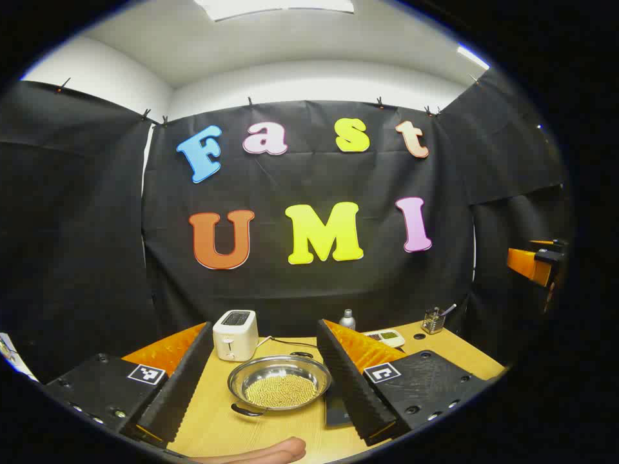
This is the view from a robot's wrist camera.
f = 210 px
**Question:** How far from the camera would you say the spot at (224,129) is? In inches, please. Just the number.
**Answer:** 36.6

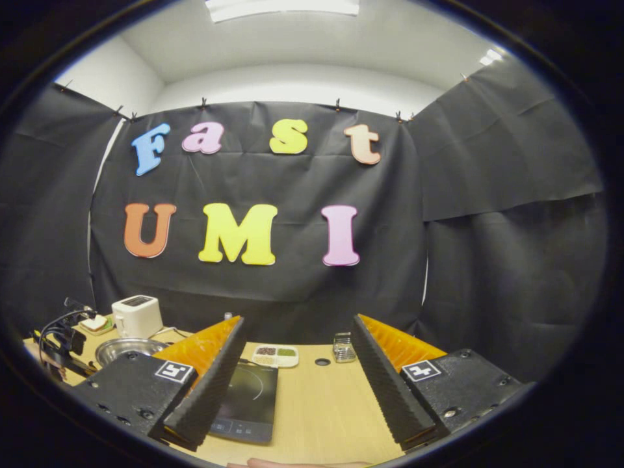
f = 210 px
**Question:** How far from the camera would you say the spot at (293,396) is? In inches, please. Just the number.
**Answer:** 15.3

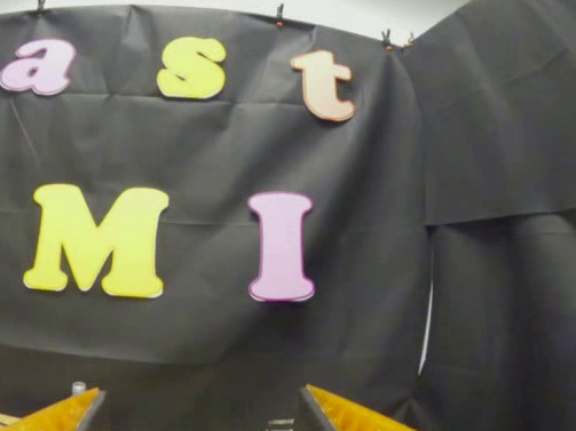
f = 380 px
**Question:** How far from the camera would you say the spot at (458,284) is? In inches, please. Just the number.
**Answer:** 35.6

